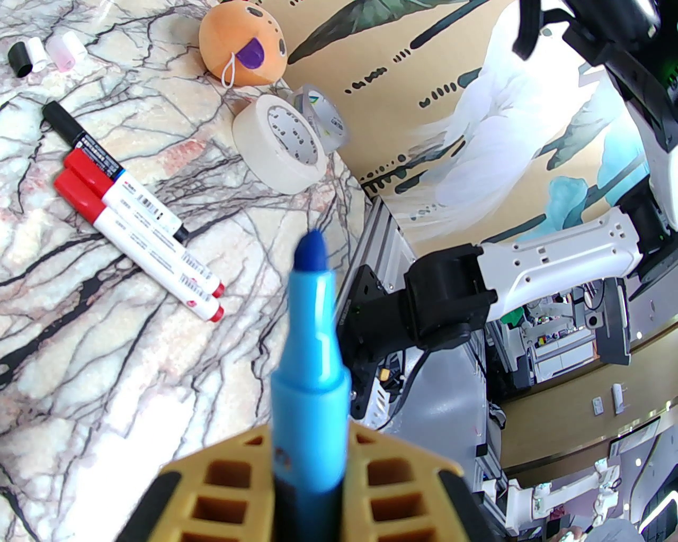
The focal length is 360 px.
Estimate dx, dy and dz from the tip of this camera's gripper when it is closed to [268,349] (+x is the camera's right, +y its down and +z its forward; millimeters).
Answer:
(-26, 24, 182)

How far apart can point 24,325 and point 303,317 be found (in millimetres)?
171

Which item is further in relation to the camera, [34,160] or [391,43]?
[391,43]

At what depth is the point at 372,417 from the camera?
1.110 feet

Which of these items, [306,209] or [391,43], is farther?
[391,43]

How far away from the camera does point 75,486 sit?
4.66 inches

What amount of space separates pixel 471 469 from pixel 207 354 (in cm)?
59.0

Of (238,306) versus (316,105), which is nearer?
(238,306)

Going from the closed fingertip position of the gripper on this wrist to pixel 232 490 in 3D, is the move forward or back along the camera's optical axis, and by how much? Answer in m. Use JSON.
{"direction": "back", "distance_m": 0.035}

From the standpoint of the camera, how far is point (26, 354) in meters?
0.13

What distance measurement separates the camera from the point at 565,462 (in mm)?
1926

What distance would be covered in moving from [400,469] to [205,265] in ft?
0.72

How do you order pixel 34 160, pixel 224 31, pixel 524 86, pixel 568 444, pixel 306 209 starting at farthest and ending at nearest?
pixel 568 444
pixel 524 86
pixel 306 209
pixel 224 31
pixel 34 160

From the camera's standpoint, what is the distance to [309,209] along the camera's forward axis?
16.04 inches

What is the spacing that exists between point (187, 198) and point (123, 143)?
0.232 feet

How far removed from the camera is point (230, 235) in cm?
29.0

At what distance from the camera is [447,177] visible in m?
0.57

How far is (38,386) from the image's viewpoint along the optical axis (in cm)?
12.9

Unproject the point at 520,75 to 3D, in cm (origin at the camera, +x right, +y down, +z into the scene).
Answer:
(34.9, -30.3, 43.3)

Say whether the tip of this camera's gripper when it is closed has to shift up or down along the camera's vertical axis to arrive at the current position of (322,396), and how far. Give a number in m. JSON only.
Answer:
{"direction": "up", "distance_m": 0.025}

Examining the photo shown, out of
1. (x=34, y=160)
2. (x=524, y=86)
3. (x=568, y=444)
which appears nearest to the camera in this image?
(x=34, y=160)

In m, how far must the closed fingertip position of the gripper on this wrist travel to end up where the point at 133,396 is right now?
0.13

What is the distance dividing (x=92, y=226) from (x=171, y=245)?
56 mm

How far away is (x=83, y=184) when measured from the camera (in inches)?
7.07

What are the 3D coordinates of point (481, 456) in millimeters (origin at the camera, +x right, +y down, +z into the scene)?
(354, 403, 569)

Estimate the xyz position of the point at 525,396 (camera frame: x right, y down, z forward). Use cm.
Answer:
(207.1, 129.7, 267.5)

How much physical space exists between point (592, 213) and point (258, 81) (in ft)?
2.08
